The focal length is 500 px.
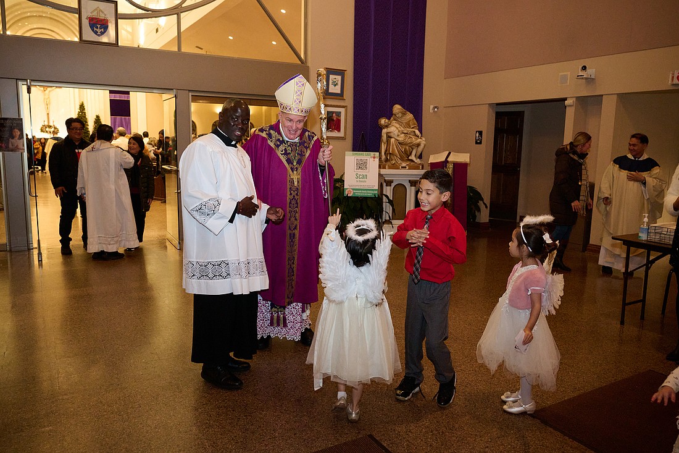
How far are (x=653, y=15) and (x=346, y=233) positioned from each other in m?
6.42

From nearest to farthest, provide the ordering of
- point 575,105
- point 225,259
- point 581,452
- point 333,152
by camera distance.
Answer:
1. point 581,452
2. point 225,259
3. point 575,105
4. point 333,152

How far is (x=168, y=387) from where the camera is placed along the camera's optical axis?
3020mm

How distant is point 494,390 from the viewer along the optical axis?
121 inches

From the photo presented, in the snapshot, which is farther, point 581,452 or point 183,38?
point 183,38

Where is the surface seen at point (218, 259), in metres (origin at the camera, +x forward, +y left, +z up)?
(2.87, 0.69, -0.19)

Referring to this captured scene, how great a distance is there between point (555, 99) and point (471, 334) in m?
5.64

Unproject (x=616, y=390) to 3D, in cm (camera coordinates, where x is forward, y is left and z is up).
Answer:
(307, -169, -100)

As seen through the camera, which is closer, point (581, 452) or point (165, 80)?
point (581, 452)

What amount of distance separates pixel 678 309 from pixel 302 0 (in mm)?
7143

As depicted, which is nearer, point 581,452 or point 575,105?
point 581,452

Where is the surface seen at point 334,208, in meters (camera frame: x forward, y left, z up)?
(7.86, 0.07, 0.28)

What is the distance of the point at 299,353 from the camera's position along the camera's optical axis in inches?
142

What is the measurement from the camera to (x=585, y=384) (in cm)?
316

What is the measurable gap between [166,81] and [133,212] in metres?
1.98

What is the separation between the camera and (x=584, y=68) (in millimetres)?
7430

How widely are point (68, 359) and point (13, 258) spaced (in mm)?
3751

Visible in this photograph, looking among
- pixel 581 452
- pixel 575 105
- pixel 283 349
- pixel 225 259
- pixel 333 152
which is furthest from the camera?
pixel 333 152

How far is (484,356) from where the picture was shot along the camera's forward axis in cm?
275

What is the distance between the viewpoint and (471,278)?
5754mm

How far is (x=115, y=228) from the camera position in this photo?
252 inches

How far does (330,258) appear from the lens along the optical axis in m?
2.51

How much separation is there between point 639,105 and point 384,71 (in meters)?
4.21
